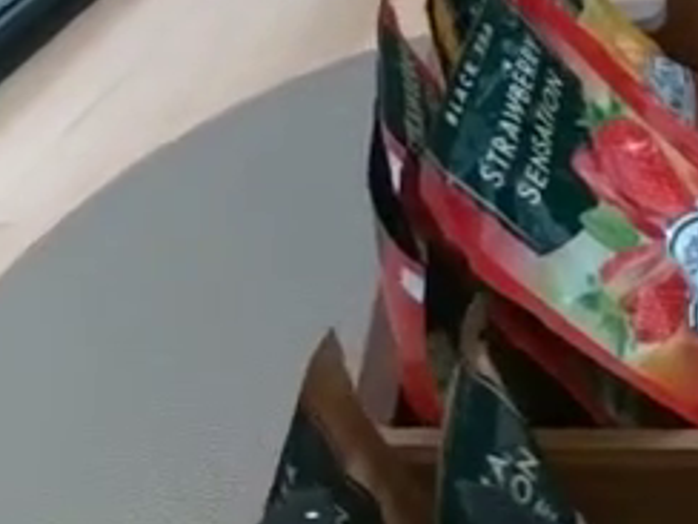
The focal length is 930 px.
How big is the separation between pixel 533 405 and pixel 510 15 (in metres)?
0.063

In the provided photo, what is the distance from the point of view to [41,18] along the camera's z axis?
0.432m

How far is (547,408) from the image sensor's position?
0.145 m

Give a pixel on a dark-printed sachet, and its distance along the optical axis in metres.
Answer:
[476,442], 0.108 metres

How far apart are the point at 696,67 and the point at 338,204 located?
0.348ft

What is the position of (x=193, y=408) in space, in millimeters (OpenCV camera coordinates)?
(-40, 37, 234)

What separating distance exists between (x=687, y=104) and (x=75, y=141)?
0.723 ft

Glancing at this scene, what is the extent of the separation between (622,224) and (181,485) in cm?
12.0

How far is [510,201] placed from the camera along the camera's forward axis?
0.138m

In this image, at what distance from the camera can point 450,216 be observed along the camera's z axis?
0.131 meters

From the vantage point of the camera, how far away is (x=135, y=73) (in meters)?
0.387

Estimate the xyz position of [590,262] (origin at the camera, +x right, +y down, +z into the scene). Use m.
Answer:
(0.037, 0.000, 0.144)

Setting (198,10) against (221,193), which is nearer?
(221,193)

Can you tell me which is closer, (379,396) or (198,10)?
(379,396)

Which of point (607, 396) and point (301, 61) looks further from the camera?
point (301, 61)

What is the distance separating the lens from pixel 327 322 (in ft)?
0.815

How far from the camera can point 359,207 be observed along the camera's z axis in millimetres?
284

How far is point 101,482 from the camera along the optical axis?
8.69 inches
